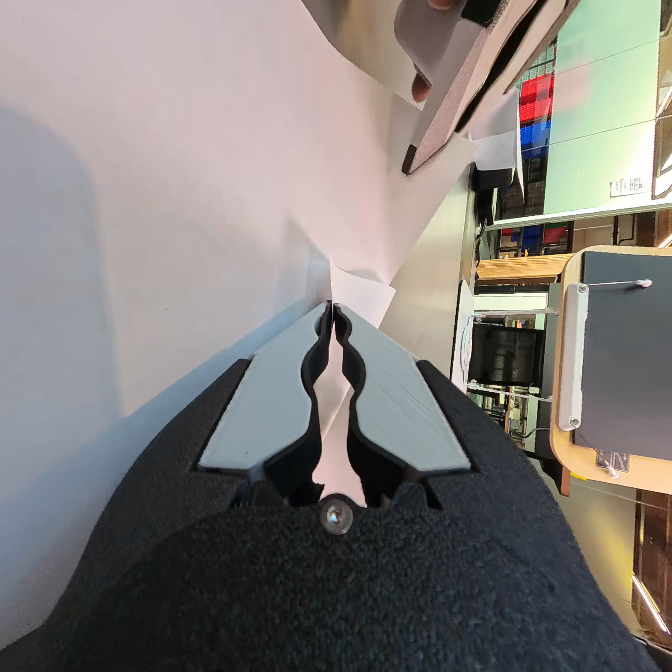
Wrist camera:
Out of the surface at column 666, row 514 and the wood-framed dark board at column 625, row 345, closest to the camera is the wood-framed dark board at column 625, row 345.
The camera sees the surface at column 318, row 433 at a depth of 8 cm.
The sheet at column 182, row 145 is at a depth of 9 cm.
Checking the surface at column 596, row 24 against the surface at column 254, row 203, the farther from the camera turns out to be the surface at column 596, row 24.
